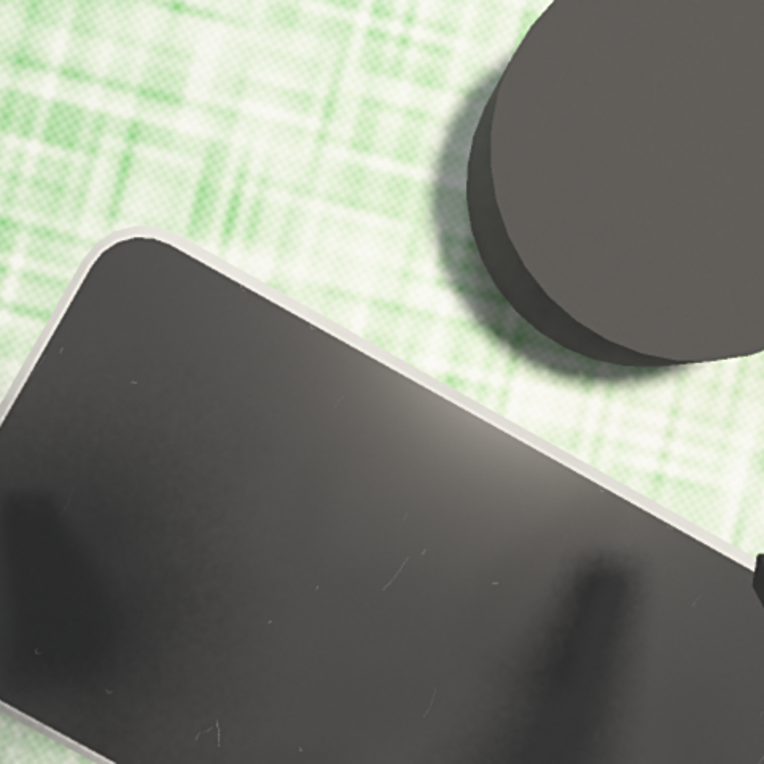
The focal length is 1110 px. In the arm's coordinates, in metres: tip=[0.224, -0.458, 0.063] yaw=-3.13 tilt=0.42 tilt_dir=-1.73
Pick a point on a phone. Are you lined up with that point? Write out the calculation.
Phone: at (320, 557)
Where the gripper would land: (320, 524)
Gap right in the picture: about 0.000 m
Gap up in the picture: about -0.005 m
Picture right, in the arm's axes = (cos(yaw), sin(yaw)) = (cos(-3.13), sin(-3.13)) = (-1.000, -0.012)
Picture up, in the arm's axes = (-sin(yaw), cos(yaw)) = (0.012, -1.000)
Move = gap right * picture right + gap up * picture up = 0.000 * (-1.000, -0.012) + (-0.005) * (0.012, -1.000) = (0.000, 0.005) m
New position = tip + move = (0.224, -0.458) + (0.000, 0.005) = (0.224, -0.453) m
Distance to move = sqrt(0.000^2 + 0.005^2) = 0.005 m
Lined up (within 0.02 m)? 0.005 < 0.02, so yes
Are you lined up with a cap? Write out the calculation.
Cap: at (685, 174)
Where the gripper would land: (320, 524)
Gap right in the picture: about 0.049 m
Gap up in the picture: about 0.049 m
Picture right, in the arm's axes = (cos(yaw), sin(yaw)) = (cos(-3.13), sin(-3.13)) = (-1.000, -0.012)
Picture up, in the arm's axes = (-sin(yaw), cos(yaw)) = (0.012, -1.000)
Move = gap right * picture right + gap up * picture up = 0.049 * (-1.000, -0.012) + 0.049 * (0.012, -1.000) = (-0.048, -0.050) m
New position = tip + move = (0.224, -0.458) + (-0.048, -0.050) = (0.176, -0.508) m
Distance to move = sqrt((-0.048)^2 + (-0.050)^2) = 0.069 m
Lined up (within 0.02 m)? 0.069 >= 0.02, so no
